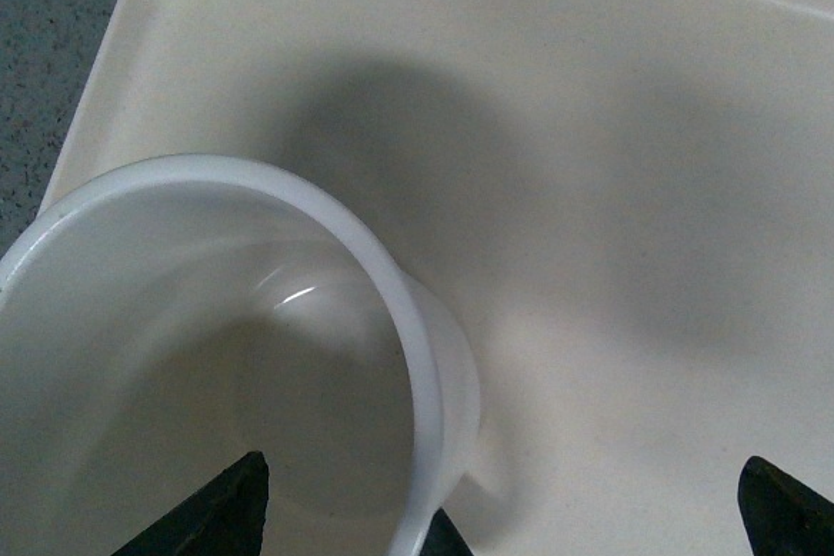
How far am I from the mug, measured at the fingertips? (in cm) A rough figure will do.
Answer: Roughly 9 cm.
